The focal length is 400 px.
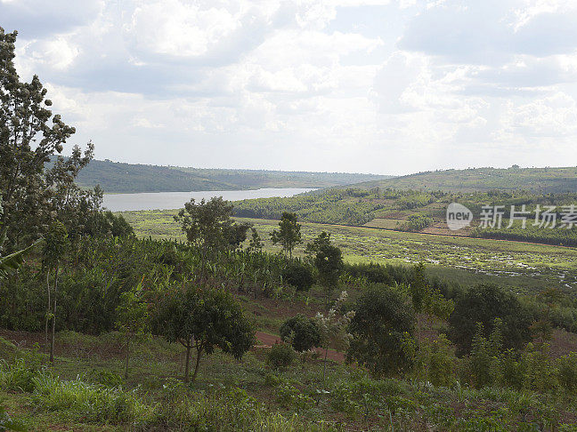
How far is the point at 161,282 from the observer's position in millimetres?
29850

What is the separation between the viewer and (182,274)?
1264 inches

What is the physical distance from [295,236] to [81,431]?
3925 centimetres

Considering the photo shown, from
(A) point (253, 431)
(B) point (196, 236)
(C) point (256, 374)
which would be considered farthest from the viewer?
(B) point (196, 236)

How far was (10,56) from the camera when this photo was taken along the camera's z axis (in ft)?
44.4

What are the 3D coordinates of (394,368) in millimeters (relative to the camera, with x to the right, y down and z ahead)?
(4452, 6404, 16961)

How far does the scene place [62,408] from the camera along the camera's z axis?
7.65m

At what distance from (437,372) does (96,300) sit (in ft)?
63.5

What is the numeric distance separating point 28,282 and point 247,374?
1562 centimetres

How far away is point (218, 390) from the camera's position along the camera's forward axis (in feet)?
39.0

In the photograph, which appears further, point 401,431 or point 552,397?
point 552,397

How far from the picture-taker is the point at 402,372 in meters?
17.3

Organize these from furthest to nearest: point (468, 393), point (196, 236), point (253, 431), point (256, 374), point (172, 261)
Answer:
1. point (172, 261)
2. point (196, 236)
3. point (256, 374)
4. point (468, 393)
5. point (253, 431)

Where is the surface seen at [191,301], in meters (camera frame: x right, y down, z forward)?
(-3.33, 2.97, 13.94)

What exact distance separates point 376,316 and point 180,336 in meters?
8.21

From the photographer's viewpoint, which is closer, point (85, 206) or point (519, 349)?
point (519, 349)

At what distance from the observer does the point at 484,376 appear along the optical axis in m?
16.2

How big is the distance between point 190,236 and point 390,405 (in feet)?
89.9

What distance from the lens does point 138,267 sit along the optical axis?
1152 inches

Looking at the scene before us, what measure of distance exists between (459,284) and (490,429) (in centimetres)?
4896

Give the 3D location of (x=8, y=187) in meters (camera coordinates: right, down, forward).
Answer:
(-9.83, -1.01, 14.19)

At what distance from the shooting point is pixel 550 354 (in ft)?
99.6

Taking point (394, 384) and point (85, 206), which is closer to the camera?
point (394, 384)
